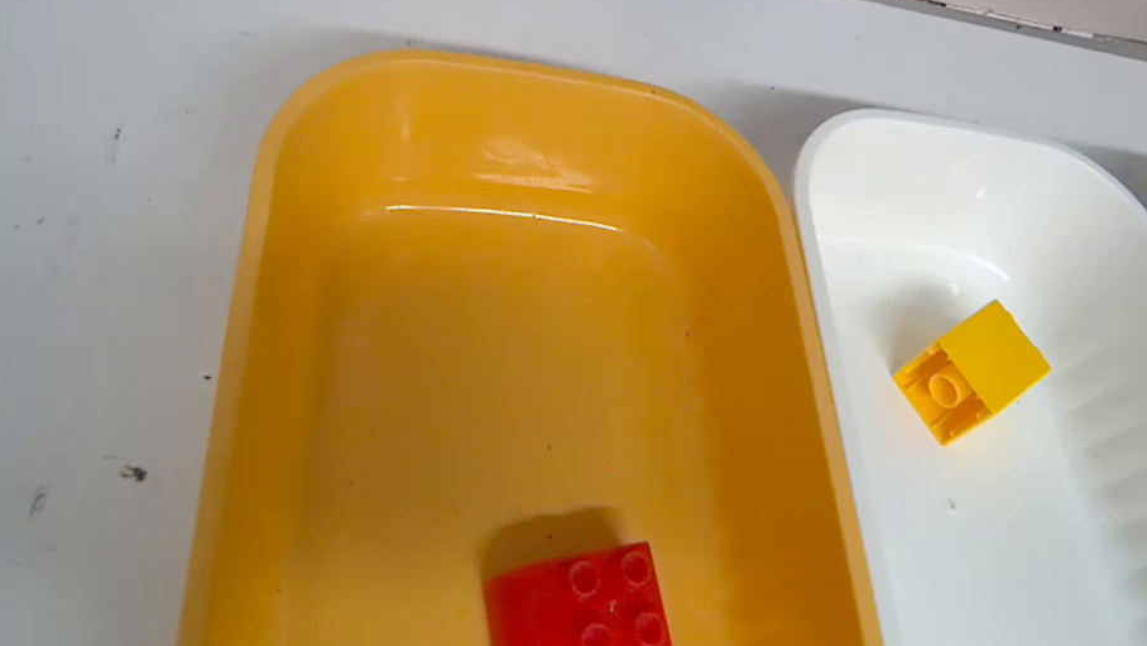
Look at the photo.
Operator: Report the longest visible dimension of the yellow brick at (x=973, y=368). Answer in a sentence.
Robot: The real-world length of the yellow brick at (x=973, y=368) comes to approximately 48 mm.
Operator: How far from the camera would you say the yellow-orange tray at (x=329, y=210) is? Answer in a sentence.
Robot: In camera coordinates, the yellow-orange tray at (x=329, y=210) has a depth of 282 mm.
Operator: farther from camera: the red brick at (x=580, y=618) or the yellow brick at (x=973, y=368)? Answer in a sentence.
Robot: In terms of distance to the camera, between the red brick at (x=580, y=618) and the yellow brick at (x=973, y=368) the larger belongs to the yellow brick.
